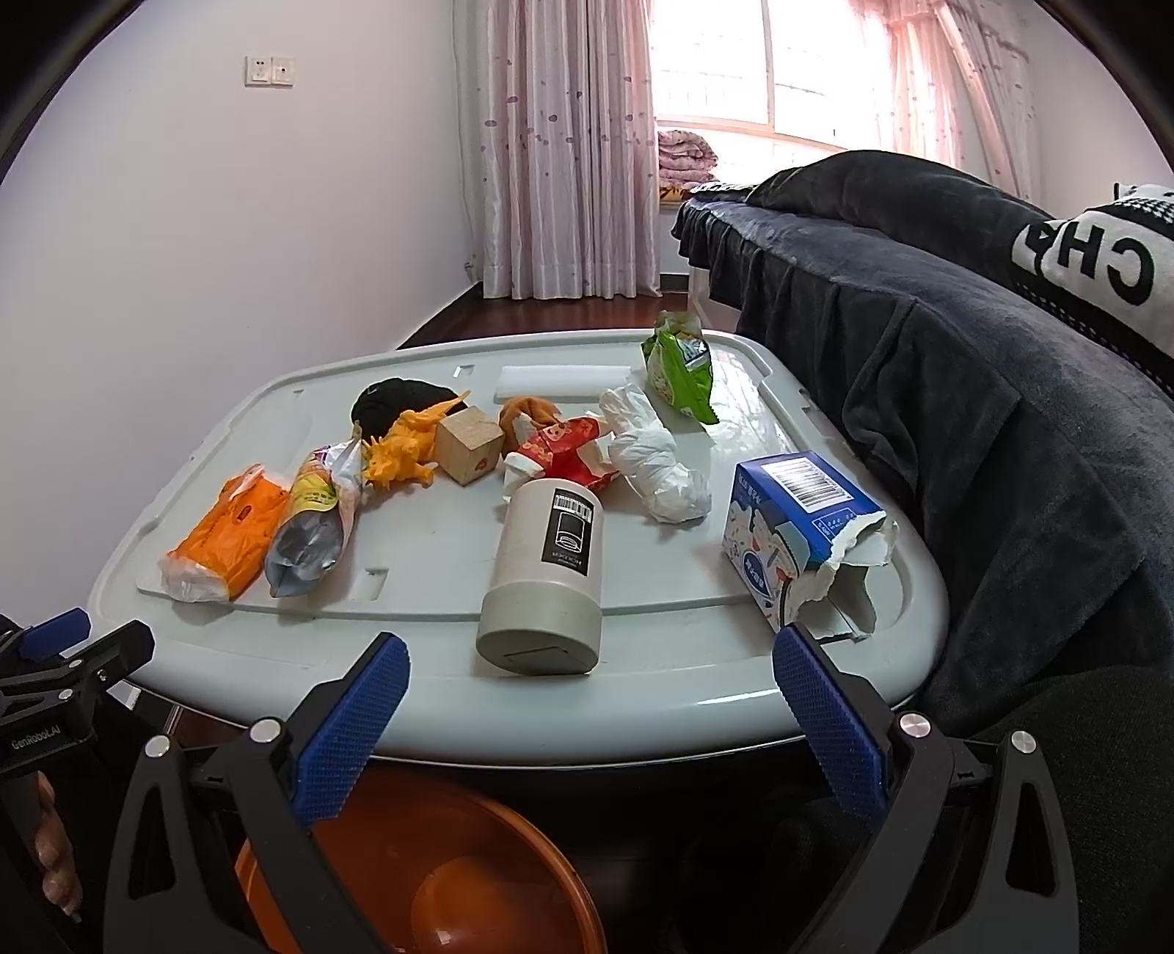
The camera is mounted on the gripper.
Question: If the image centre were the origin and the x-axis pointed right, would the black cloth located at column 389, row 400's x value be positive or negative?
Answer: negative

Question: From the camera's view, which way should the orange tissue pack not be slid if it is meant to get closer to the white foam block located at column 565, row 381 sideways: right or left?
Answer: left

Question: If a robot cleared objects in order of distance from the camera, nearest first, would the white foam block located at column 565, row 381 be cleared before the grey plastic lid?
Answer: no

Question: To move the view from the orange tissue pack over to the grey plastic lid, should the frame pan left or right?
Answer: right

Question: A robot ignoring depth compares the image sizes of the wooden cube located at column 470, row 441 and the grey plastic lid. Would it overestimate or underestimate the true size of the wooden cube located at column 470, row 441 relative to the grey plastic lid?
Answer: underestimate

